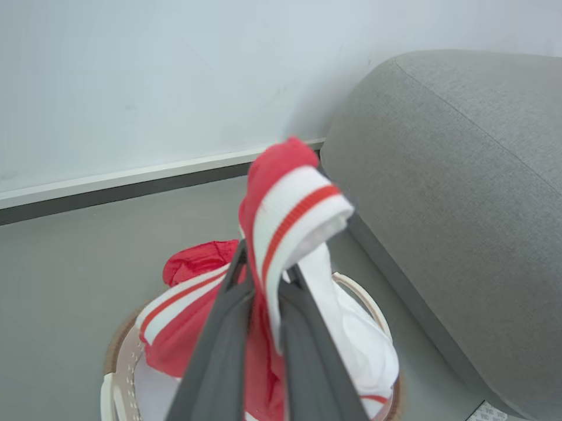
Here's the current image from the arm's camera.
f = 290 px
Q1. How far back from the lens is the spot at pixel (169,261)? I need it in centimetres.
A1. Approximately 34.4 cm.

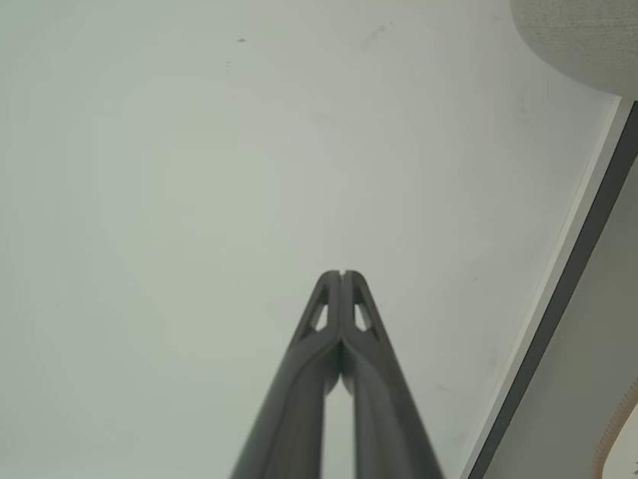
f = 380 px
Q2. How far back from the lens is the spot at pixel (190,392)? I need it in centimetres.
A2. Approximately 74.7 cm.

